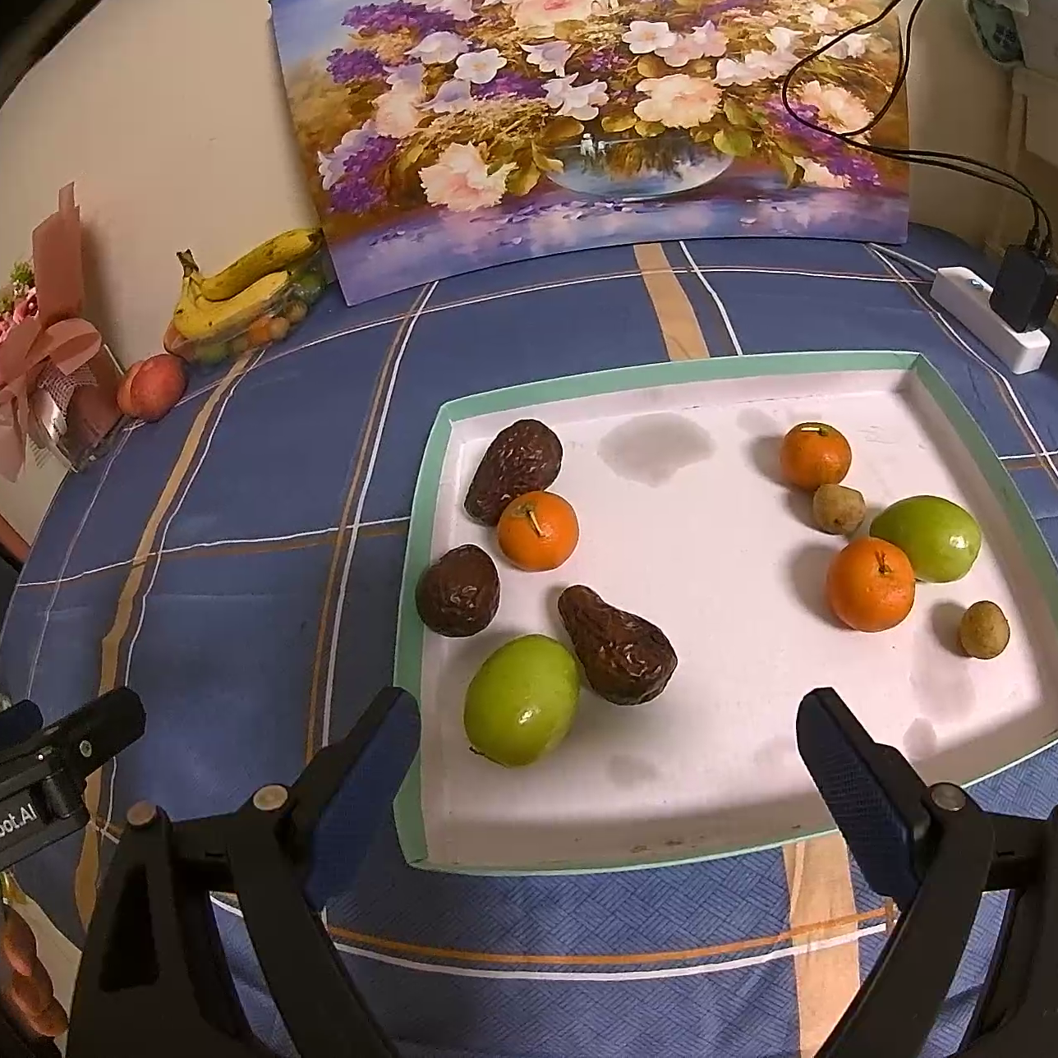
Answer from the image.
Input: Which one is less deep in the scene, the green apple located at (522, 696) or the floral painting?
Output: The green apple.
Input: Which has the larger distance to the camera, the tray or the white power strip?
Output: The white power strip.
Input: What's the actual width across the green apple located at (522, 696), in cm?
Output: 3.8 centimeters.
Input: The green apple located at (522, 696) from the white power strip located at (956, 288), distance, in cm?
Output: 45.3 centimeters.
